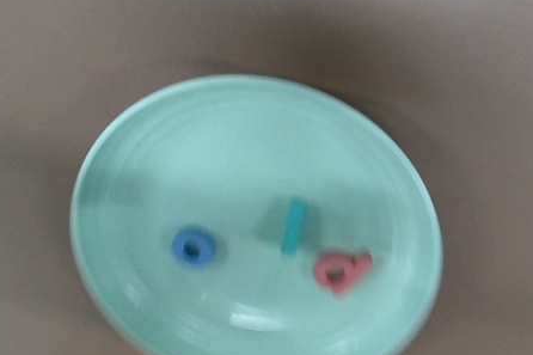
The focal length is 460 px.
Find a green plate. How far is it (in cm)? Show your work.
Location: (214, 154)
Opposite edges: (72, 235), (439, 235)
Size in the image = 439 − 72 = 367 px
Real size ≈ 19.2 cm
Depth = focal length × real size ÷ size in the image = 460 × 19.2 ÷ 367 = 24.1 cm
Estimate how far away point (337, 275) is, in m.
0.271
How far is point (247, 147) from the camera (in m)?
0.242
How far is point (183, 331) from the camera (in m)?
0.293
